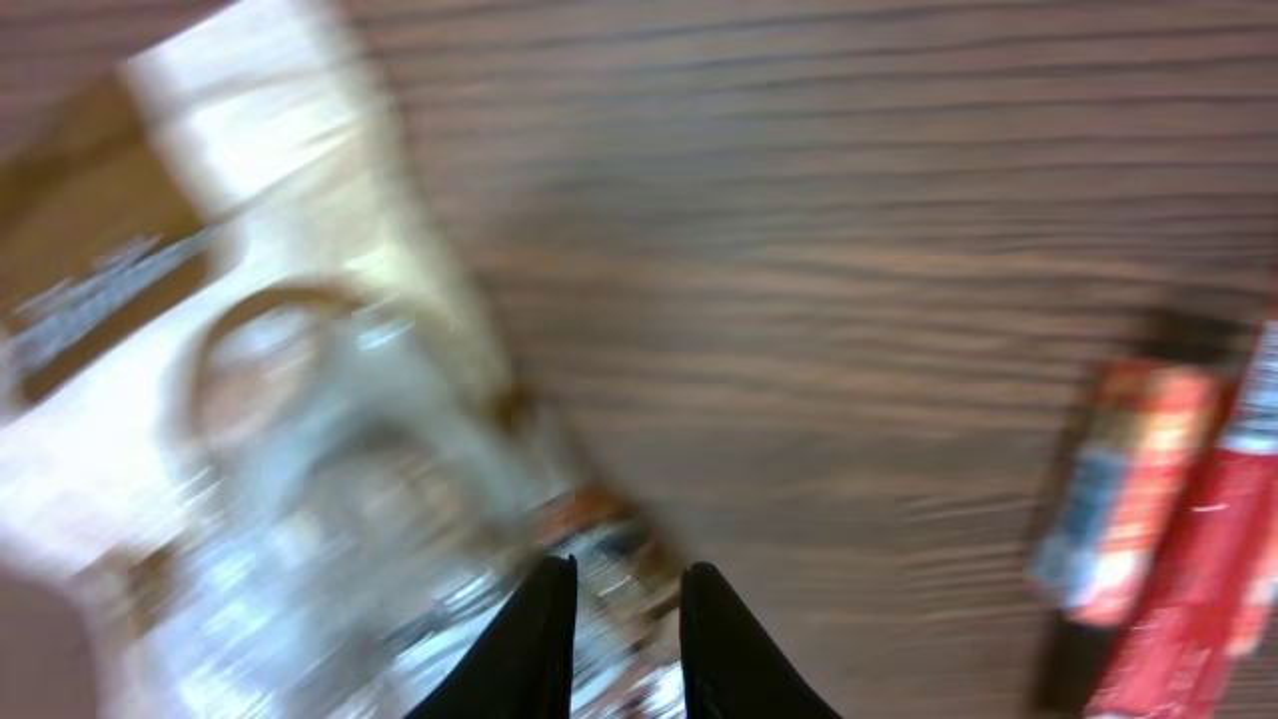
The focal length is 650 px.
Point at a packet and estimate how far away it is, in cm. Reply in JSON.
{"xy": [294, 480], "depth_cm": 18.1}
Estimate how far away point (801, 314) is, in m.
0.186
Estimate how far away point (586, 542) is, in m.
0.188
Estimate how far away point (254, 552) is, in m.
0.181
